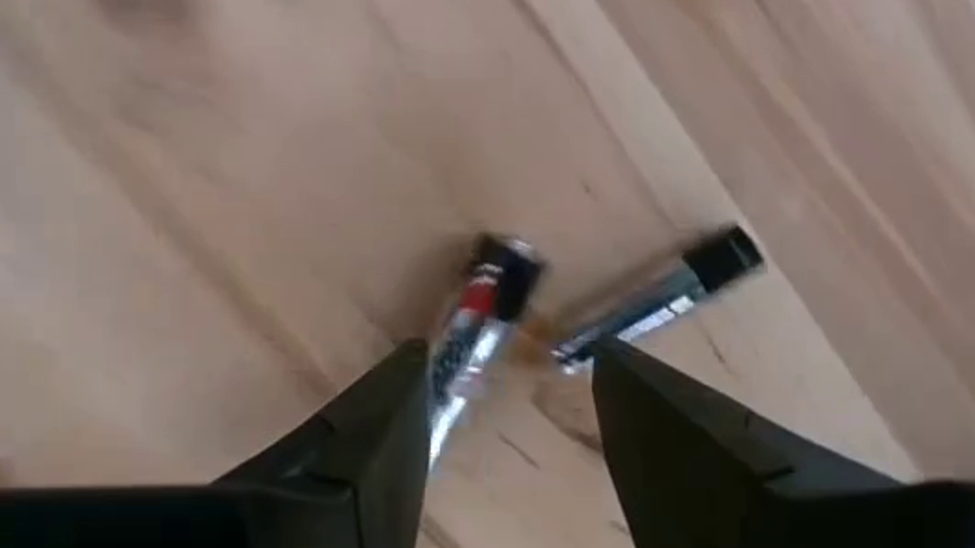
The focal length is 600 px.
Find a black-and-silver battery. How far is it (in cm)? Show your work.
Position in the image: (504, 268)
Edge pixels: (436, 335), (491, 360)
Size in pixels = sqrt((491 - 436)^2 + (360 - 335)^2) = 60 px
True size ≈ 1.2 cm
Distance from the camera = focal length * true size / size in pixels = 600 * 1.2 / 60 = 12.0 cm
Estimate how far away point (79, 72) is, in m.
0.115
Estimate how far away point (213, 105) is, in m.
0.116
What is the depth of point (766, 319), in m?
0.123
